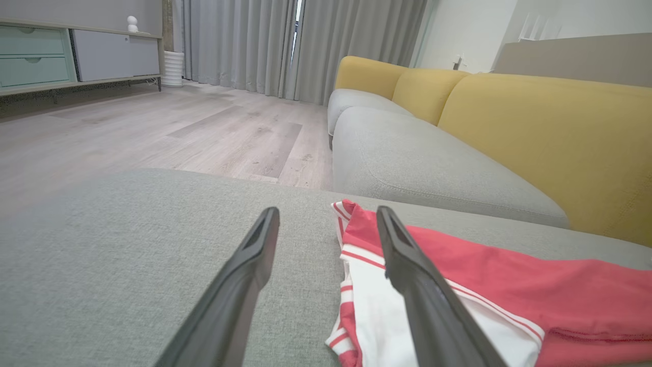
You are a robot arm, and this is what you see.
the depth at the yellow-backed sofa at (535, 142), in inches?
31.7 in.
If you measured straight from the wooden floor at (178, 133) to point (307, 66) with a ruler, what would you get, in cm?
230.6 cm.
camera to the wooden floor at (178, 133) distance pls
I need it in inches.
59.4 in.
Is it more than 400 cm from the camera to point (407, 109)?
Nope.
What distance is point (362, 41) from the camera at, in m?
3.134 m.
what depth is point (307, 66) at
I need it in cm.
327.2 cm.
